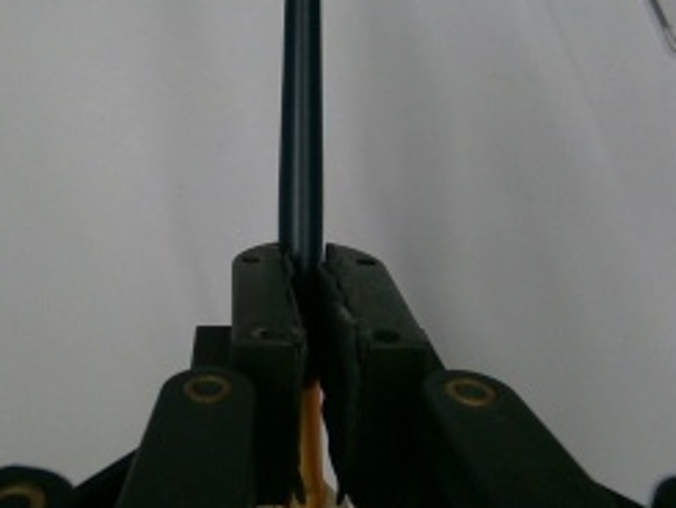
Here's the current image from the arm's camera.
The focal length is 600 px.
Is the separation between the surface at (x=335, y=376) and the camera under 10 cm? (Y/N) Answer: Y
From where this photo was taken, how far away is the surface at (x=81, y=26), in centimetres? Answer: The camera is 18.3 cm from the surface at (x=81, y=26).
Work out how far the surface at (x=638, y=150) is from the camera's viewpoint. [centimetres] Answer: It's about 19.4 cm away.
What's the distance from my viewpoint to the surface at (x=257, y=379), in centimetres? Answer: Roughly 7.5 cm.
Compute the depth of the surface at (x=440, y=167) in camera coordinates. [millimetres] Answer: Somewhere near 186 mm.
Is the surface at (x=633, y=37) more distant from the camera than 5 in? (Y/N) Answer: Y
